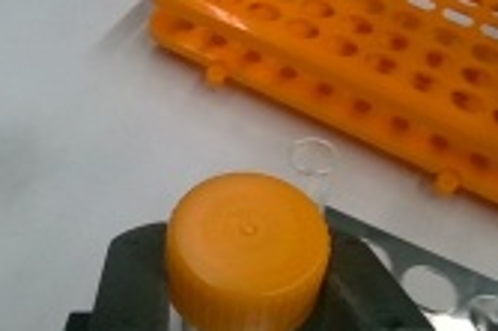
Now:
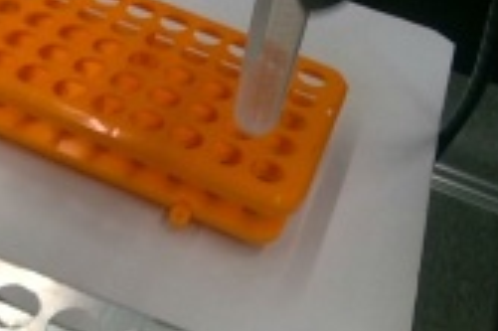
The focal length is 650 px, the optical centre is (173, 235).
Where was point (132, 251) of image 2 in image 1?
[394, 216]
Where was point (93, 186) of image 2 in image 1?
[346, 148]
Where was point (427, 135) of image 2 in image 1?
out of view
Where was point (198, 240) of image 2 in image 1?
[457, 209]
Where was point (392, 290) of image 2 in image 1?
out of view
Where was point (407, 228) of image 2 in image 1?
out of view
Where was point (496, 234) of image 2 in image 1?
out of view
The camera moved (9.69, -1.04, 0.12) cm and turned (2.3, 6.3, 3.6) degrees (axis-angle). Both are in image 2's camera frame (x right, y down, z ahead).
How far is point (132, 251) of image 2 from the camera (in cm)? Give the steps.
In image 1: (394, 216)
Lens distortion: small
Without the rotation = (394, 216) rotated by (-2.3, -6.3, -3.6) degrees = (316, 231)
Disparity in x = 316 - 132 = 184 px
Pixels from centre = 316 - 173 = 143 px
Depth = (focal length · move right - pixels from centre · move ahead) / disparity = (650 · 9.69 - 143 · 0.12) / 184 = (6298.5 - 17.16) / 184 = 6281.34 / 184 = 34.1 cm
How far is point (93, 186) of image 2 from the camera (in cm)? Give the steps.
In image 1: (346, 148)
Lens distortion: small
Without the rotation = (346, 148) rotated by (-2.3, -6.3, -3.6) degrees = (266, 168)
Disparity in x = 266 - 93 = 173 px
Pixels from centre = 266 - 173 = 93 px
Depth = (focal length · move right - pixels from centre · move ahead) / disparity = (650 · 9.69 - 93 · 0.12) / 173 = (6298.5 - 11.16) / 173 = 6287.34 / 173 = 36.3 cm
